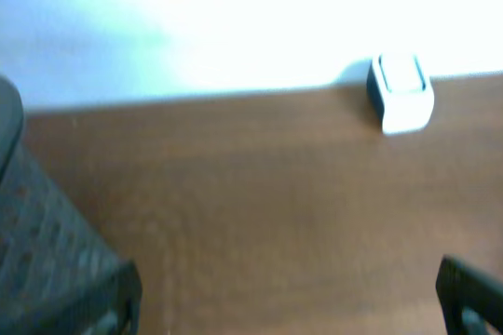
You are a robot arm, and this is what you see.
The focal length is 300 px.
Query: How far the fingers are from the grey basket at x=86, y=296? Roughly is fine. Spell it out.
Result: Five centimetres
